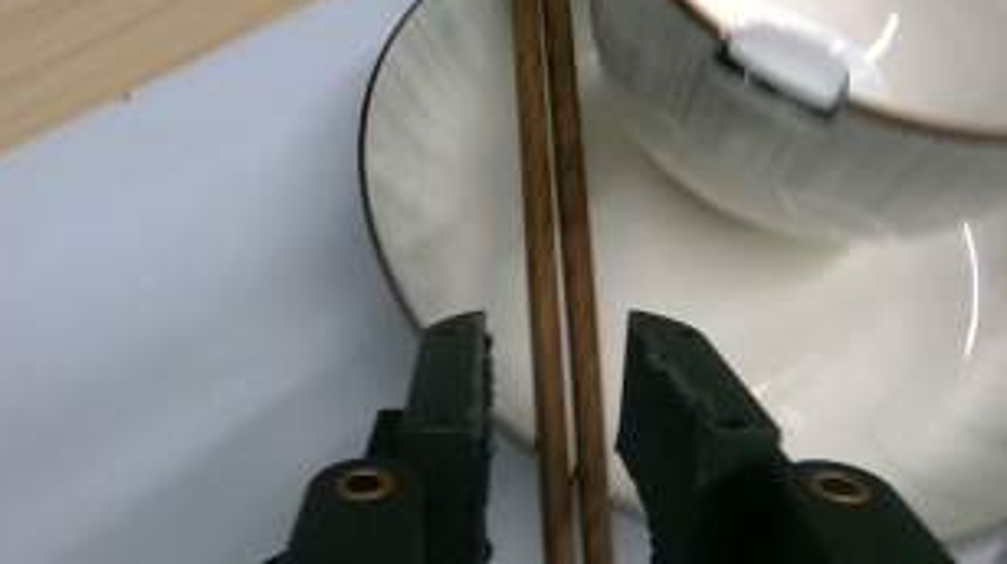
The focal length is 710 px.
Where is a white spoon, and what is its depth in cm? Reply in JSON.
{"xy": [785, 67], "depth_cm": 9.0}
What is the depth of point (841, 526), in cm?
6.1
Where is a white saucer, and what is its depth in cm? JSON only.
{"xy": [457, 181], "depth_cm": 17.8}
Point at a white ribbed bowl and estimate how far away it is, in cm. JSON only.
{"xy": [933, 34], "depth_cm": 17.1}
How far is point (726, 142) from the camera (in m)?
0.131
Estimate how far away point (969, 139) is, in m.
0.114
